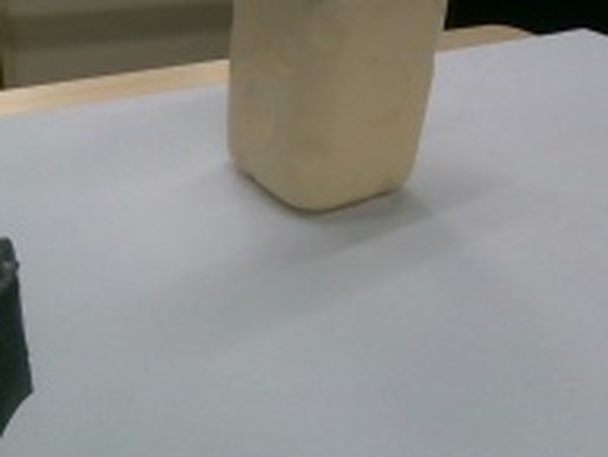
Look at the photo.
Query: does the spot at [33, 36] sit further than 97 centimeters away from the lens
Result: Yes.
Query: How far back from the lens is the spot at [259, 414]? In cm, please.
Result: Approximately 22.5 centimeters.
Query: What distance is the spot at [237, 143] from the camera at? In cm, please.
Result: Approximately 35.3 centimeters.
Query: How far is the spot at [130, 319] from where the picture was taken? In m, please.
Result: Approximately 0.258 meters.
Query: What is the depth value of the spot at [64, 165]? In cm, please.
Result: Approximately 35.7 centimeters.
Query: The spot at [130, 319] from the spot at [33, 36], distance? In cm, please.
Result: Approximately 136.4 centimeters.
